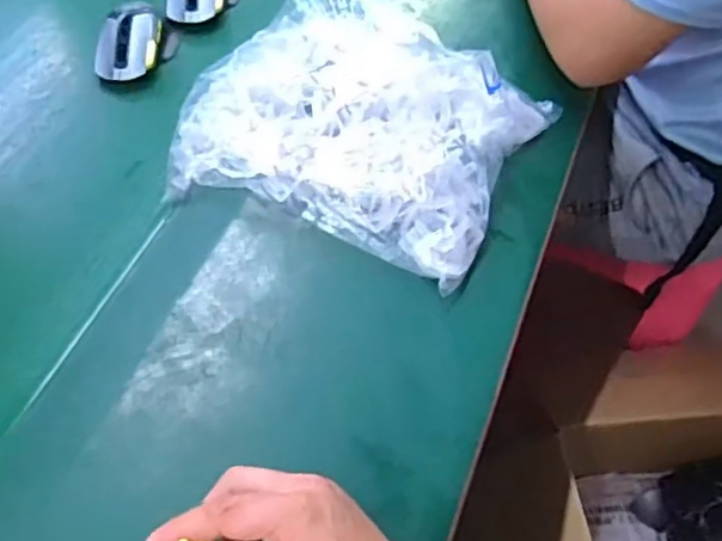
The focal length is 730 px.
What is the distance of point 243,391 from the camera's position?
53.2 cm

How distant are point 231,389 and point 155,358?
0.205 feet

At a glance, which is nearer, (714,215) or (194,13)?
(194,13)

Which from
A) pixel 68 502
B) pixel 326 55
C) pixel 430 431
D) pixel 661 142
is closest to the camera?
pixel 68 502

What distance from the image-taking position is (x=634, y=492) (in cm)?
103.3

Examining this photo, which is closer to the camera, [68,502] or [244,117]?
[68,502]

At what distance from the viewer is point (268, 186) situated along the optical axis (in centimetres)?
61.6

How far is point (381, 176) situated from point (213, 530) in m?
0.326

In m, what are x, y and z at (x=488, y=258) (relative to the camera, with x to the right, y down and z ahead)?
(0.105, -0.010, 0.615)

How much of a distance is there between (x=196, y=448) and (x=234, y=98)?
31.9 cm

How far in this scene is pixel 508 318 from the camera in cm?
58.1

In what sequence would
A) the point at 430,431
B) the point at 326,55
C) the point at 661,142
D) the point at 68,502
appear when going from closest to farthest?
the point at 68,502 < the point at 430,431 < the point at 326,55 < the point at 661,142

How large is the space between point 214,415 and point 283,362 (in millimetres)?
69

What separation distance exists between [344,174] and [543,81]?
0.826 feet

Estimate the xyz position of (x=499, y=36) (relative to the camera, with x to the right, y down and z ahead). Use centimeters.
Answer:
(14.7, -25.1, 79.2)

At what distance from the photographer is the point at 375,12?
73.8cm

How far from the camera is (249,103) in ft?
2.141

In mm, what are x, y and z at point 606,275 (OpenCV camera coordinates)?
(320, 6, 979)

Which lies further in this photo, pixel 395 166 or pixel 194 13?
pixel 194 13

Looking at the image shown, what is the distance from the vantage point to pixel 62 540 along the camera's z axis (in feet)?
1.511

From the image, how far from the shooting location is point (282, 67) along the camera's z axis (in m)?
0.684

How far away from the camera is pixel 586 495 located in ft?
3.398

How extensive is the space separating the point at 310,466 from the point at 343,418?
0.154ft
